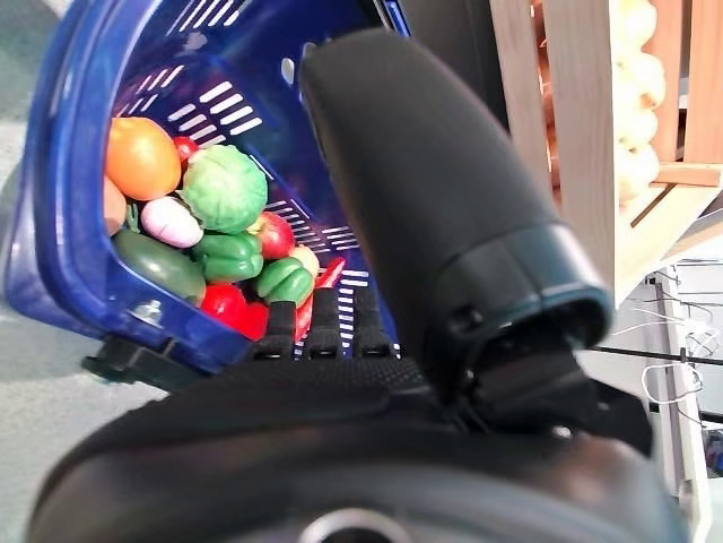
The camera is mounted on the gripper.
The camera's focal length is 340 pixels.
How much extra depth does the dark green cucumber at (159,264) have over the surface at (488,347)? Roughly is fine. Tell me briefly.
32 centimetres.
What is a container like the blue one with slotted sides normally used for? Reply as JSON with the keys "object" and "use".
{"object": "blue basket", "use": "holding and carrying shopping or other items"}
Which of the surface at (111,174) or the surface at (282,191) is the shorter distance from the camera? Tell me briefly.
Should be the surface at (111,174).
Give me the depth of the green pepper at (228,255). Roughly is fine. Tell me briefly.
It's about 42 centimetres away.
How far away from the viewer does the green cabbage-like ball at (227,187) sit? Roughly is fine. Tell me briefly.
About 38 centimetres.
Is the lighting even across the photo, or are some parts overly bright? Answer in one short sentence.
Some parts are overly bright, especially toward the right side.
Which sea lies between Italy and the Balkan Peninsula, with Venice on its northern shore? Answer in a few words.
The Adriatic Sea
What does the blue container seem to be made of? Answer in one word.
Plastic
